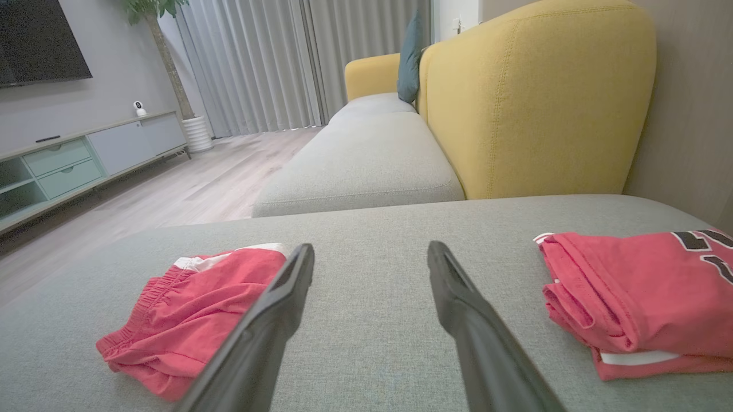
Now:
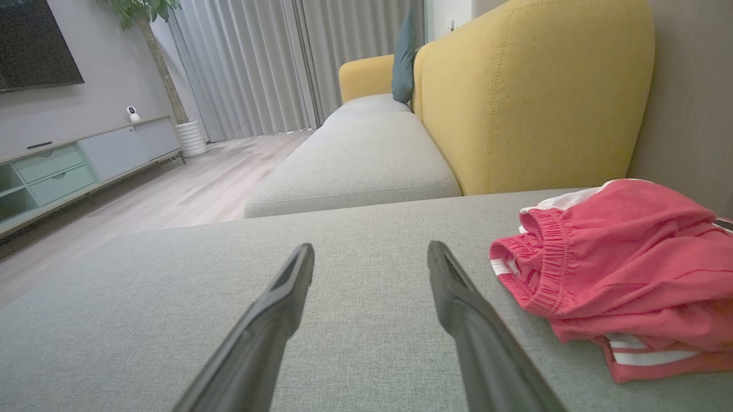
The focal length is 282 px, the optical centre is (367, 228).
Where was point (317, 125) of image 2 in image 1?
[322, 122]
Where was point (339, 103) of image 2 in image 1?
[344, 101]
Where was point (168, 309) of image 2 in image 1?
hidden
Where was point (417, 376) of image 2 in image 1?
[420, 370]
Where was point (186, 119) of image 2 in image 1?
[192, 114]
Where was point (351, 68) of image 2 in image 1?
[357, 66]
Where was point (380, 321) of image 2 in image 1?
[386, 319]
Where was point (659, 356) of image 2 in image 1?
[642, 357]
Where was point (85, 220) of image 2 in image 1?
[92, 214]
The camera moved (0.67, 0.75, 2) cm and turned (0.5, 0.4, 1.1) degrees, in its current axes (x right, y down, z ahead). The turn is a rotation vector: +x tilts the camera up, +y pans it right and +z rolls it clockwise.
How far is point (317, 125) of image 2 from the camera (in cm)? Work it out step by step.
Match in image 1: (322, 122)
Lens distortion: small
Corrected for the turn = (322, 122) rotated by (-0.5, -0.4, -1.1) degrees = (318, 126)
Parallax in x = 318 - 317 = 1 px, too small to triangulate
Depth ≈ 370.7 cm
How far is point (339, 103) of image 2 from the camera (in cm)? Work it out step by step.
Match in image 1: (344, 101)
Lens distortion: small
Corrected for the turn = (344, 101) rotated by (-0.5, -0.4, -1.1) degrees = (340, 104)
Parallax in x = 340 - 339 = 1 px, too small to triangulate
Depth ≈ 361.0 cm
